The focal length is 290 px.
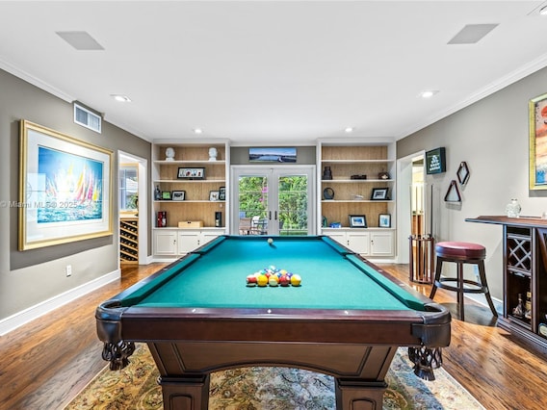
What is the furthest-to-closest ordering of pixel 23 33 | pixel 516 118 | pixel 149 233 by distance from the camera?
pixel 149 233, pixel 516 118, pixel 23 33

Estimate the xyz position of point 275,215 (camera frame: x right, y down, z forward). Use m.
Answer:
(0.04, 0.21, 6.02)

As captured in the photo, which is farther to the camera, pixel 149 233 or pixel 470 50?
pixel 149 233

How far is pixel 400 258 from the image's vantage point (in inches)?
222

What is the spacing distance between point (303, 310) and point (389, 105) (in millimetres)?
3476

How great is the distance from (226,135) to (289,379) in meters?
4.31

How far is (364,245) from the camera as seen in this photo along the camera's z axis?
5.67 meters

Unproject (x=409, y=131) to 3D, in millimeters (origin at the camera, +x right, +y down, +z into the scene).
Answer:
(2341, -1270, 5053)

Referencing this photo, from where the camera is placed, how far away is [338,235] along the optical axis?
566cm

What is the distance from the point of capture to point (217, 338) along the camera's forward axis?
3.50ft

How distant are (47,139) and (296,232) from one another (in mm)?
4407

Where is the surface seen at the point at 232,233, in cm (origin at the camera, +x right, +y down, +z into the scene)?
(-86, 60, 595)

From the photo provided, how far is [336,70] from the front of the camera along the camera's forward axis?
8.99 ft

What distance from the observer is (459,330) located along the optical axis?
106 inches

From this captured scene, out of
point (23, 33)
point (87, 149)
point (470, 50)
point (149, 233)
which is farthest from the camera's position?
point (149, 233)

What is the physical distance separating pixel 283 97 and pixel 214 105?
36.3 inches

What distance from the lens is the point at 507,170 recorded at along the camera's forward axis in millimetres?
3004

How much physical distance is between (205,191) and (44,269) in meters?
3.32

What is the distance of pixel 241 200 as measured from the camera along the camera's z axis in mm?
6035

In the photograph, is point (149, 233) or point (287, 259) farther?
point (149, 233)

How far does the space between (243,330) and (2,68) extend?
317cm

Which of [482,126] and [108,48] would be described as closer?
[108,48]

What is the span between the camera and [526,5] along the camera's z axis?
1900mm
